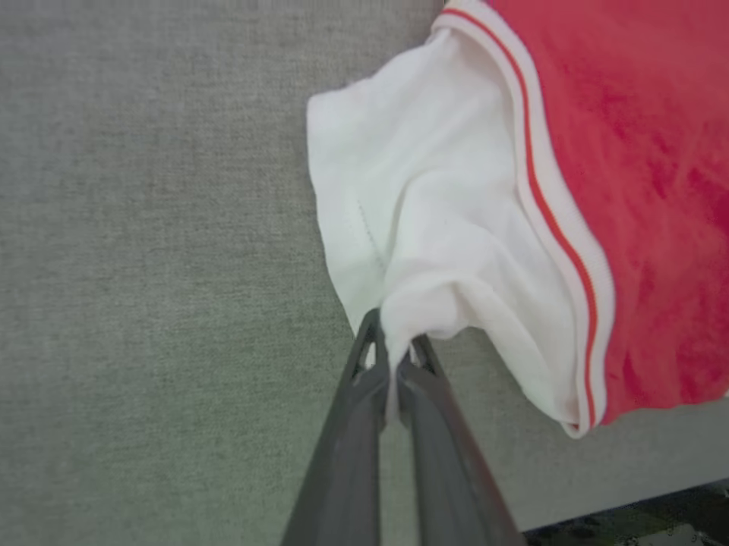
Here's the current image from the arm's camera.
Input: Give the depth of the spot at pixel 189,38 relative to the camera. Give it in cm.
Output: 12.2 cm
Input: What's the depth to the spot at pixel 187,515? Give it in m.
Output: 0.117 m
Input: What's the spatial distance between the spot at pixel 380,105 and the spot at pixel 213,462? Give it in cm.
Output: 12.1 cm
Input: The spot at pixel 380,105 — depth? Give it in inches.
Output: 4.6 in
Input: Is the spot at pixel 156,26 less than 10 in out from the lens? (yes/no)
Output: yes
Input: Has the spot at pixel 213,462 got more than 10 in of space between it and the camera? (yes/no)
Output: no
